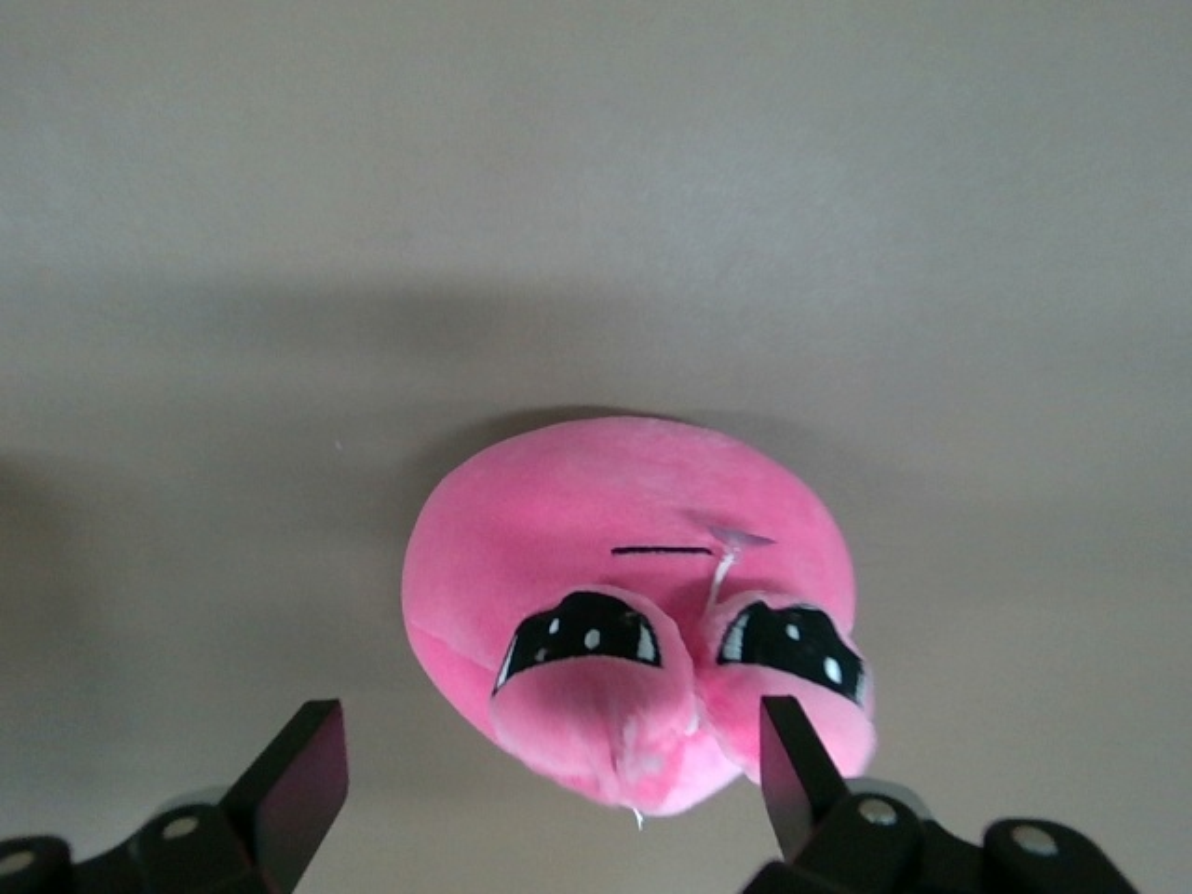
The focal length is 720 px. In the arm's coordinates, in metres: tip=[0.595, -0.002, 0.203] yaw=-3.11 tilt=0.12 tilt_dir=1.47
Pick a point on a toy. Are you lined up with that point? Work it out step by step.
Toy: at (619, 578)
Where the gripper would land: (562, 631)
Offset right in the picture ≈ 0.016 m
Offset up in the picture ≈ 0.001 m
Picture right, in the arm's axes = (cos(yaw), sin(yaw)) = (cos(-3.11), sin(-3.11)) = (-1.000, -0.032)
Picture up, in the arm's axes = (-sin(yaw), cos(yaw)) = (0.032, -1.000)
Move = offset right · picture right + offset up · picture up = 0.016 · (-1.000, -0.032) + 0.001 · (0.032, -1.000) = (-0.016, -0.002) m
Goal = tip + move = (0.595, -0.002) + (-0.016, -0.002) = (0.579, -0.004) m
Length of the move = √((-0.016)² + (-0.002)²) = 0.016 m
Lined up (within 0.02 m)? 0.016 < 0.02, so yes
